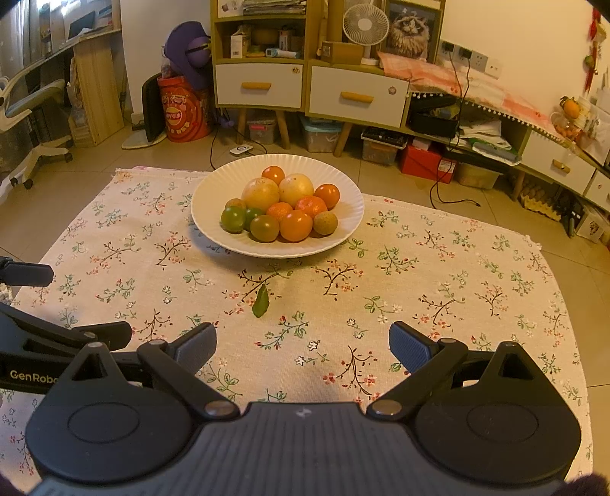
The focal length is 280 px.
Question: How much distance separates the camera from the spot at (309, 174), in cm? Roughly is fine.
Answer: 39 cm.

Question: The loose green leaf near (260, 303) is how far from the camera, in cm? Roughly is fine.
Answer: 28 cm.

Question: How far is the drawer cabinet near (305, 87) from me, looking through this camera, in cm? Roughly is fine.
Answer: 93 cm.

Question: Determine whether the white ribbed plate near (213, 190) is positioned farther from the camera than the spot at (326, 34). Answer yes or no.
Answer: No.

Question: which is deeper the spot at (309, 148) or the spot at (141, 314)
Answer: The spot at (309, 148).

